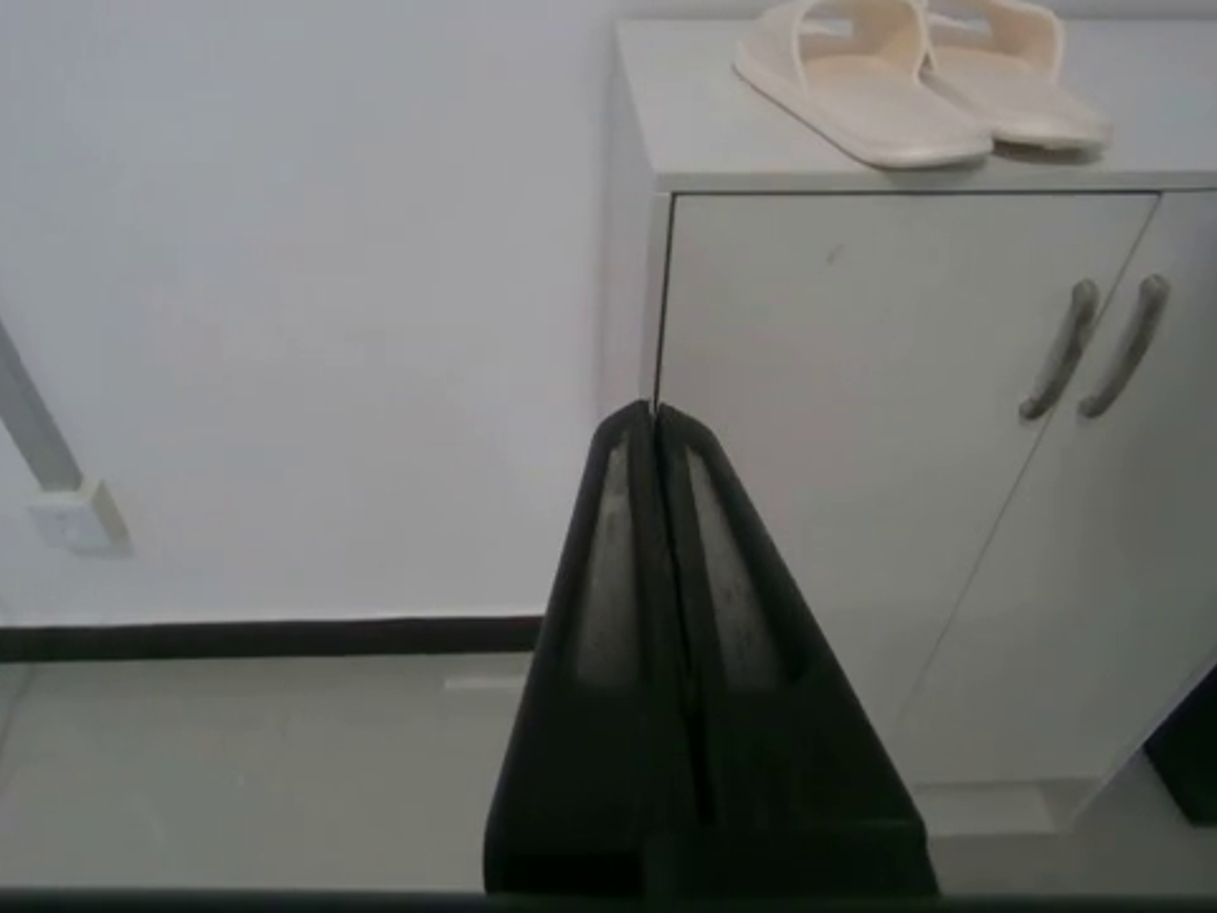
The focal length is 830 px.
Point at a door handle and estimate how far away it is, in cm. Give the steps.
Location: (1063, 356)
Edge pixels: (1033, 420), (1094, 283)
Apparent span = sqrt((1094 - 1033)^2 + (420 - 283)^2) = 150 px
Actual span ≈ 7.6 cm
Depth = focal length * actual span / apparent span = 830 * 7.6 / 150 = 42.1 cm
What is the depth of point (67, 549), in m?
0.797
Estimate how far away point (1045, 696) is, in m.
0.628
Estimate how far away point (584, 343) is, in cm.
67.4
